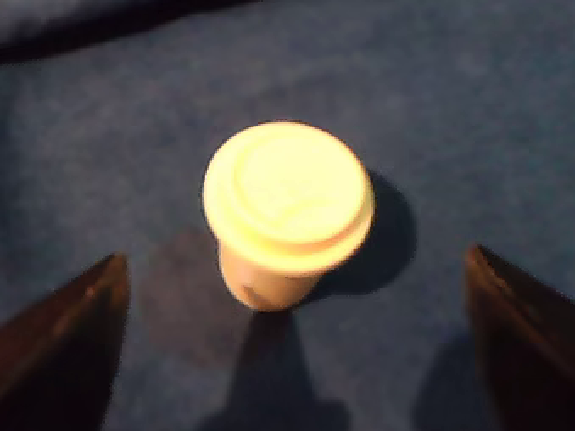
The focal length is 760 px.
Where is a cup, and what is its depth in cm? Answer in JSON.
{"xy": [285, 192], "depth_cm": 15.6}
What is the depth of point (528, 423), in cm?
10.2
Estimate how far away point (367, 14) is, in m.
0.25
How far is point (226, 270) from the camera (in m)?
0.17
